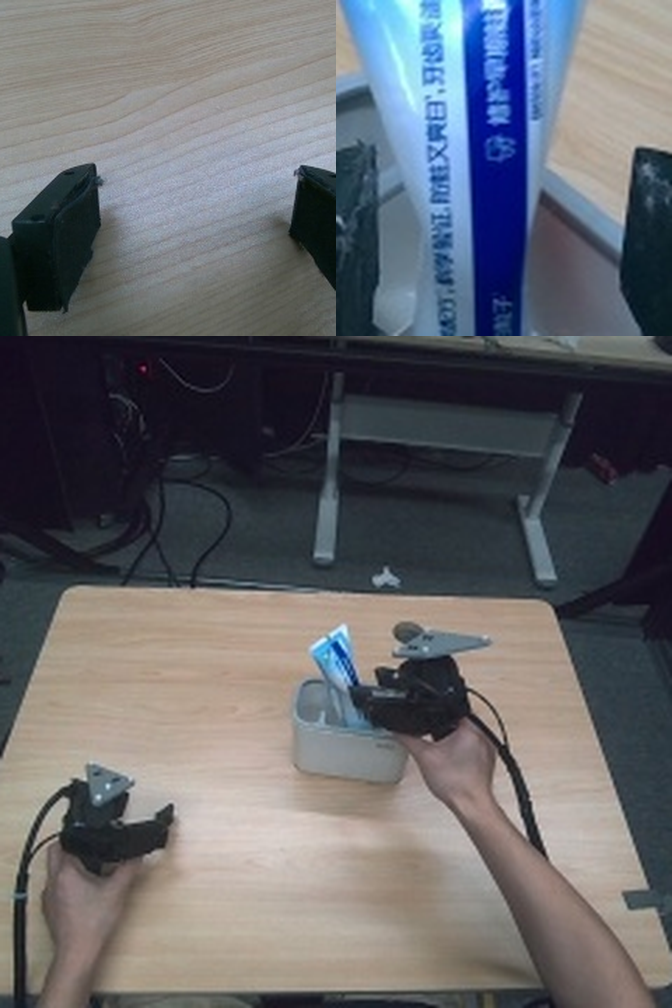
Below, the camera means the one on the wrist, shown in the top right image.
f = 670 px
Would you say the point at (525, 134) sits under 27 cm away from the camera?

yes

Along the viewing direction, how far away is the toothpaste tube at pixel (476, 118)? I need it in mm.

113 mm

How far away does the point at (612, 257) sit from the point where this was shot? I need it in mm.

149 mm

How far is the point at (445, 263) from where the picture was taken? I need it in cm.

12.1 cm

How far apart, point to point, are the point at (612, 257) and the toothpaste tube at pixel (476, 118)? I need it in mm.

54 mm

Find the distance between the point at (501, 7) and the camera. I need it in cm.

10.9 cm

